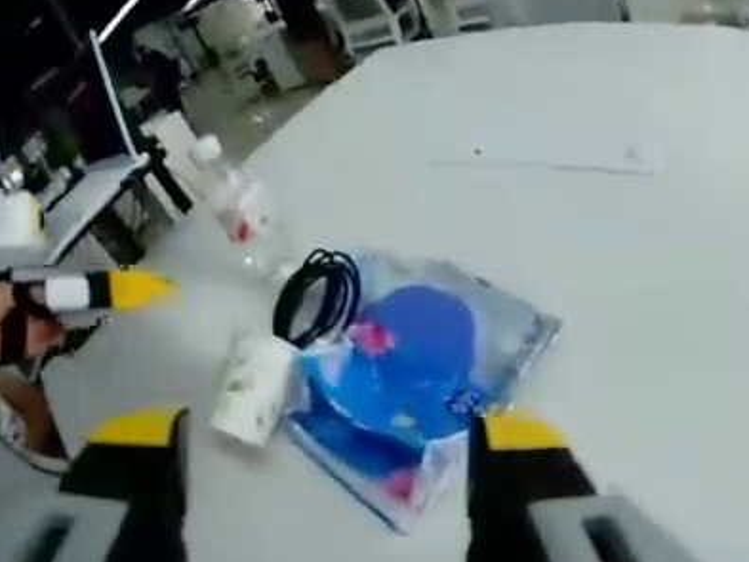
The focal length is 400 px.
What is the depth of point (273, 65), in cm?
421.8
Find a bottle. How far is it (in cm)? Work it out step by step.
Pixel: (241, 204)
Opposite edges: (219, 221), (268, 191)
Size in the image = √((268 - 219)² + (221 - 191)²) = 57 px
Actual size ≈ 6.1 cm
Distance = focal length · actual size / size in the image = 400 · 6.1 / 57 = 42.8 cm
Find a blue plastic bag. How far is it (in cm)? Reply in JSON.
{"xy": [437, 347], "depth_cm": 28.1}
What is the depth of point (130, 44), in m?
4.73
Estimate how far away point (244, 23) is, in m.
5.13
